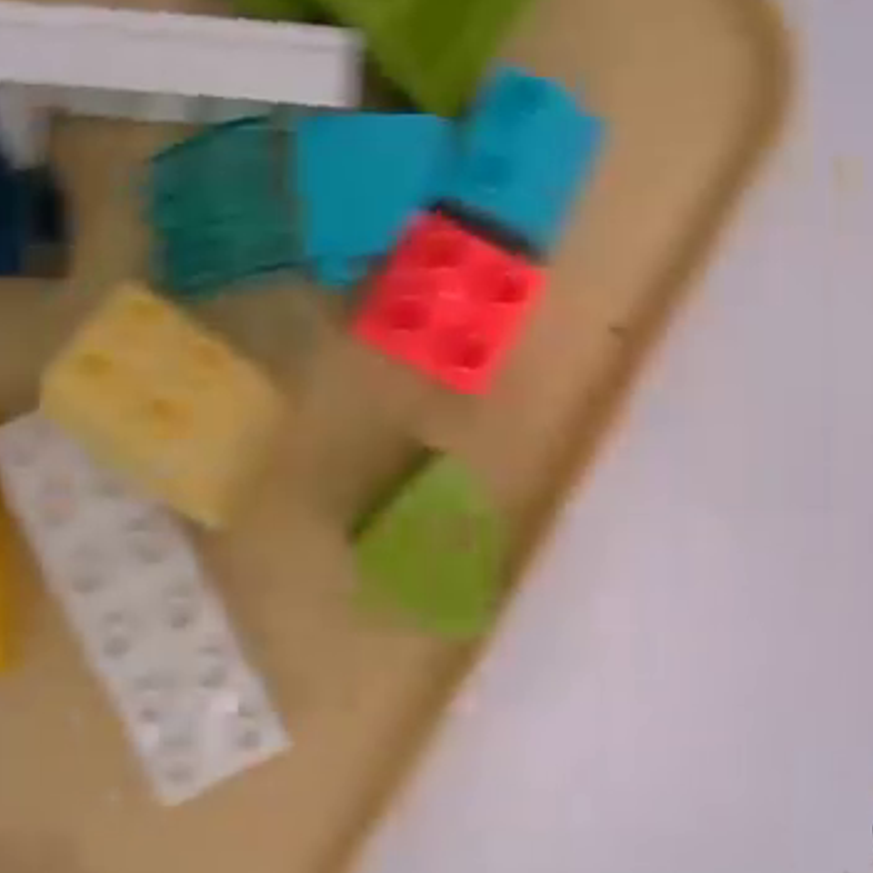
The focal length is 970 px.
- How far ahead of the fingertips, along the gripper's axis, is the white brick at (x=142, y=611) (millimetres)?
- Estimated 116 mm.
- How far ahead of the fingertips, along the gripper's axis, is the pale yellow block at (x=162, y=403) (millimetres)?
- Estimated 125 mm.
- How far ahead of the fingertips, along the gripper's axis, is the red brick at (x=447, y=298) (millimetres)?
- Estimated 135 mm.
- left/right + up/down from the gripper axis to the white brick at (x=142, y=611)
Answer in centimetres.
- Shift 6.5 cm left and 6.2 cm down.
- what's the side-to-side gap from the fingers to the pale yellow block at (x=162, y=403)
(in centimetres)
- 5.7 cm left.
